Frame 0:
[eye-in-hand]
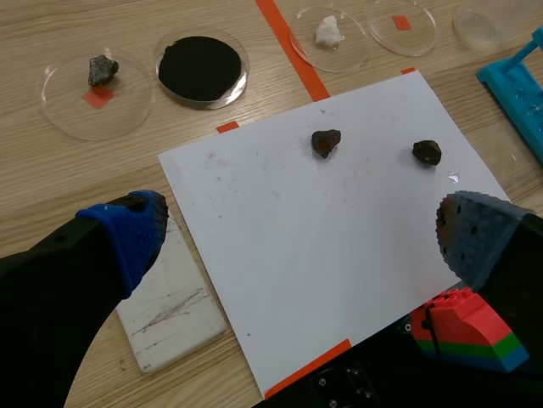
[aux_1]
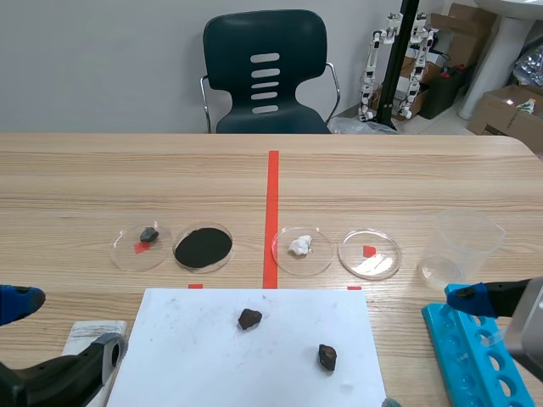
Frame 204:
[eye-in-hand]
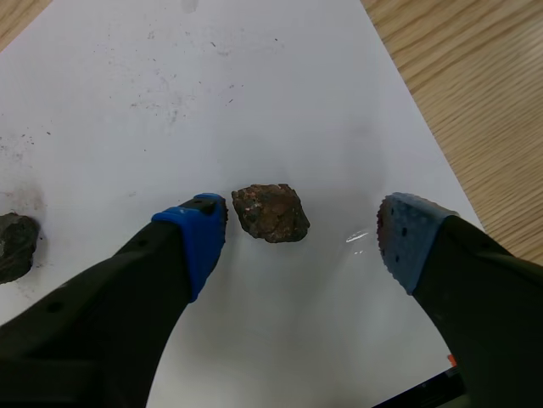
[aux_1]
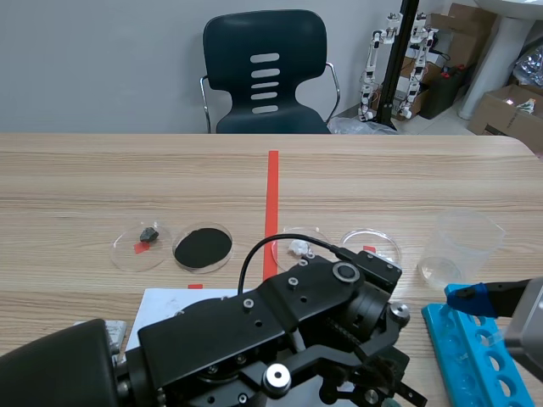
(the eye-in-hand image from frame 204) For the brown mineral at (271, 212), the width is 2.2 centimeters.
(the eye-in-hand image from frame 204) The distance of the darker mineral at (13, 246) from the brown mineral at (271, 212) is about 9.4 centimeters.
